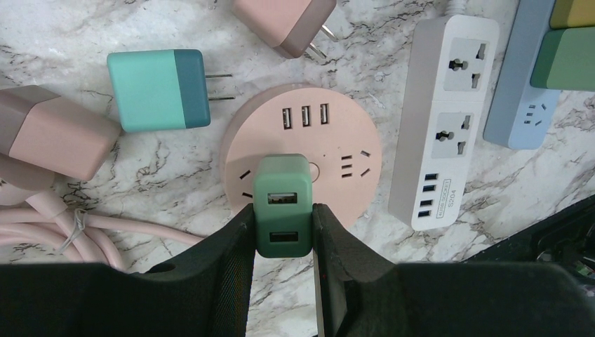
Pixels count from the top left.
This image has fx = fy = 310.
Input: If the plug at (158,77) were pushed directly away from the centre of the photo, which way would it move in the image, left or right?
Output: Left
Input: After mirroring the image horizontally, which of the two has the larger x coordinate, the plug at (158,77) or the pink round power strip at (298,119)?
Output: The plug
